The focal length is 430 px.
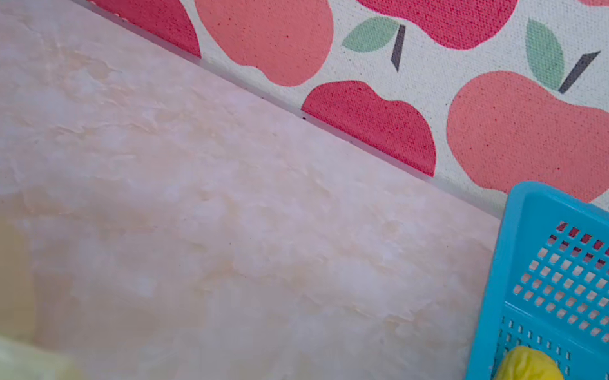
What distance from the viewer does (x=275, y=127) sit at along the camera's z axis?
52.2 centimetres

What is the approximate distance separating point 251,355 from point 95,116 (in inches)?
11.44

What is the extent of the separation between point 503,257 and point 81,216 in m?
0.33

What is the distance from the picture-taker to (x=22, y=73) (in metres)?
0.49

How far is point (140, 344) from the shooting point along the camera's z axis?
1.010ft

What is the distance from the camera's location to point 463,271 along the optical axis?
16.58 inches

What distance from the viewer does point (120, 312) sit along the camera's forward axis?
0.32 m

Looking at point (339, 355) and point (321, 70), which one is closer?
point (339, 355)

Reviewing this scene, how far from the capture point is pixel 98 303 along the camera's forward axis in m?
0.32

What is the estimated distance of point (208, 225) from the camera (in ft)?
1.30

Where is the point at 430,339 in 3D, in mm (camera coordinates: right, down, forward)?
(110, 121, 356)

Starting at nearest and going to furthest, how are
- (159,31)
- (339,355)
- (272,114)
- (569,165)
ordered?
(339,355), (569,165), (272,114), (159,31)

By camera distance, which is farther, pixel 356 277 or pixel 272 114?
pixel 272 114

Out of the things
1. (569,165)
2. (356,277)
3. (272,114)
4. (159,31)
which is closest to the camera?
(356,277)

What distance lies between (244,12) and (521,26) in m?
0.32

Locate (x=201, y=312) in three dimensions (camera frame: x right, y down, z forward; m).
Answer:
(-0.077, 0.089, 0.335)

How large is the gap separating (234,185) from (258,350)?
16.9cm

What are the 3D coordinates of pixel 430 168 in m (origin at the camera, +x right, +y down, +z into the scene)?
(0.160, -0.024, 0.537)

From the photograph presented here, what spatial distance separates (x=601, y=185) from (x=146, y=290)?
0.46 metres

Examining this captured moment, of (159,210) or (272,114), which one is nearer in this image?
(159,210)

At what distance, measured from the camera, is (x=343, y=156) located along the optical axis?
50.8 cm

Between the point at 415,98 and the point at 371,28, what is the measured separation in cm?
8.8

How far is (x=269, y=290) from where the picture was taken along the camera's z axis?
36.0cm
